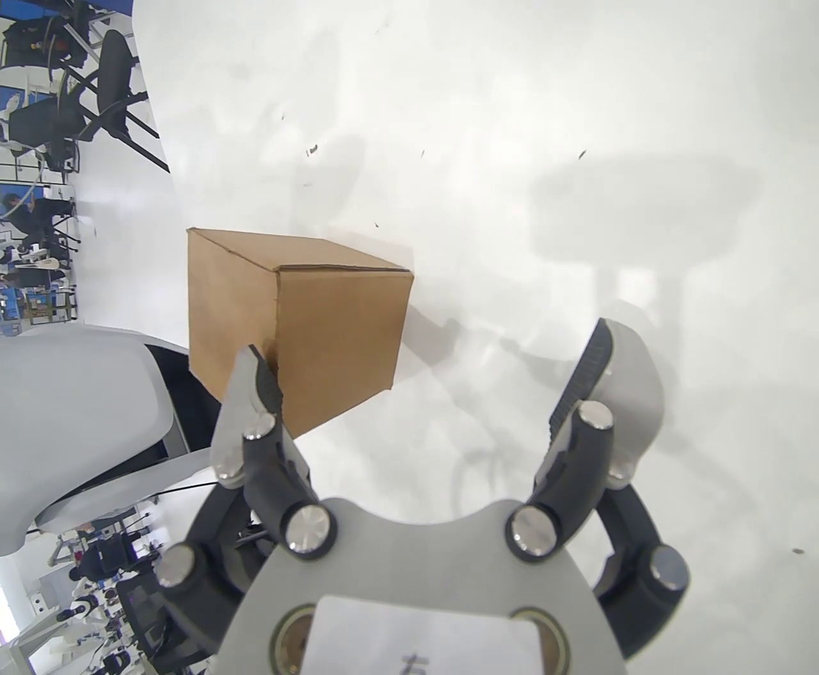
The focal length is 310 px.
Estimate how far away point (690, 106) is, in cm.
9.6
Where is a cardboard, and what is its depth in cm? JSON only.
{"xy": [322, 308], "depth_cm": 12.0}
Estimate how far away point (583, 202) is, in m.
0.118
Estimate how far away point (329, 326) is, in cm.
12.5
